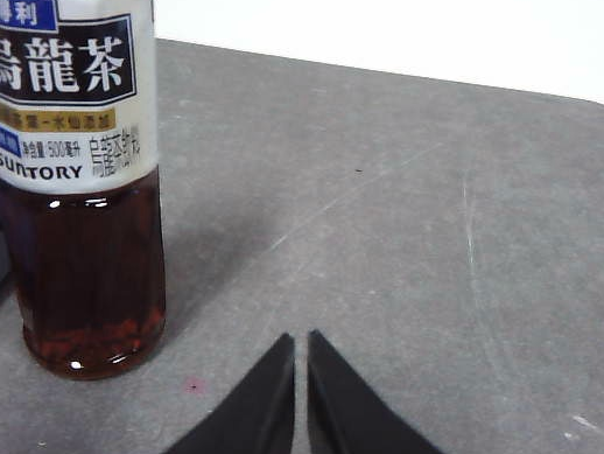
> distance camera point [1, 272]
280 mm.
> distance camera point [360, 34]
663 mm.
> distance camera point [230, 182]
404 mm.
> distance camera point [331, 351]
109 mm.
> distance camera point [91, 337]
228 mm.
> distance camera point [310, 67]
669 mm.
